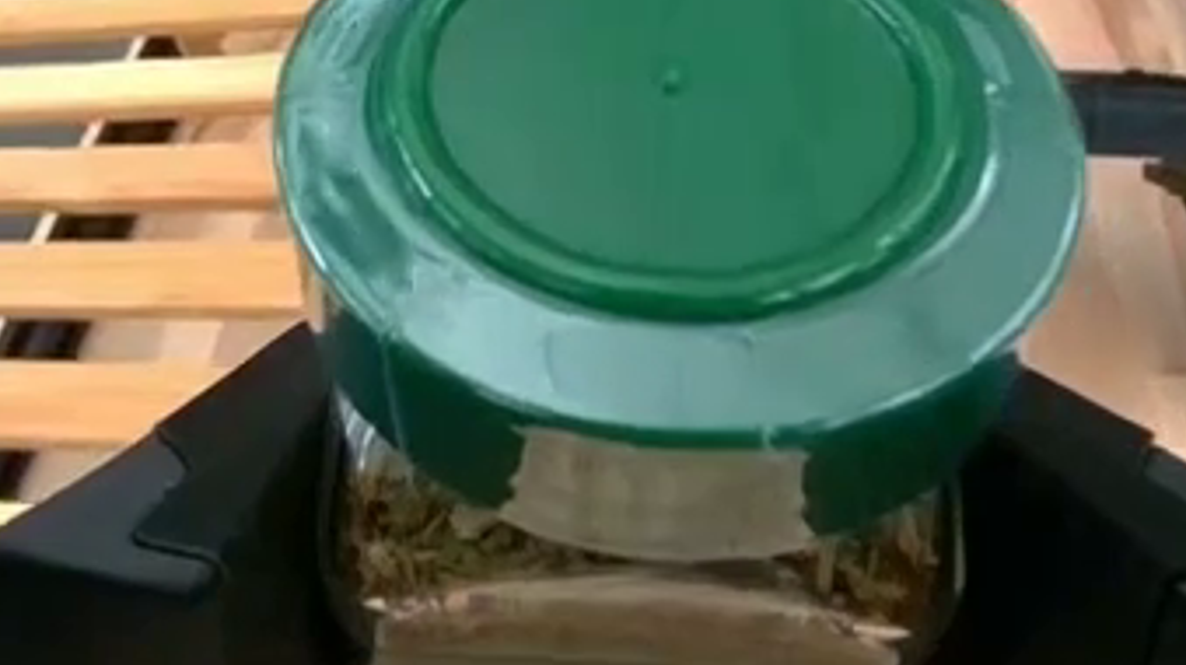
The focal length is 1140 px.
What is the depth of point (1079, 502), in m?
0.068
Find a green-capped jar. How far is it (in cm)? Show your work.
Pixel: (683, 141)
Endpoints: (298, 37), (1013, 366)
Size in pixels = sqrt((1013 - 298)**2 + (366 - 37)**2) = 787 px
Physical size ~ 4.5 cm
Depth = focal length * physical size / size in pixels = 1140 * 4.5 / 787 = 6.5 cm
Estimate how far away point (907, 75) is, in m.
0.067
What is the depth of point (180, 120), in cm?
24.5
